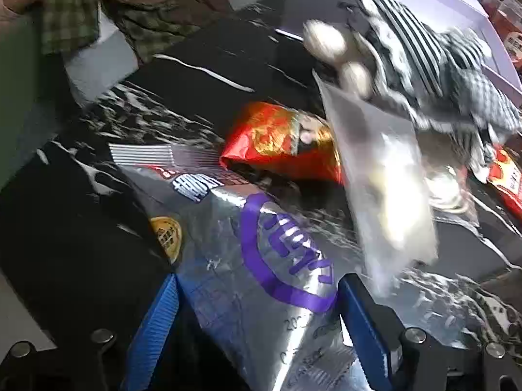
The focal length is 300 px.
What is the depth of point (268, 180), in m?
0.160
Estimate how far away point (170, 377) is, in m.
0.108
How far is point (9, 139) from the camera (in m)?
0.643
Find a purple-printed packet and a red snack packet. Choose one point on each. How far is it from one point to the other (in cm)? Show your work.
Purple-printed packet: pixel (257, 280), depth ≈ 9.6 cm
Red snack packet: pixel (290, 142), depth ≈ 13.8 cm
Offset in the image plane ≈ 5.6 cm
Depth offset = 13.8 − 9.6 = 4.2 cm
Total distance = √(offset in the image plane² + depth offset²) = √(5.6² + 4.2²) = 7.0 cm
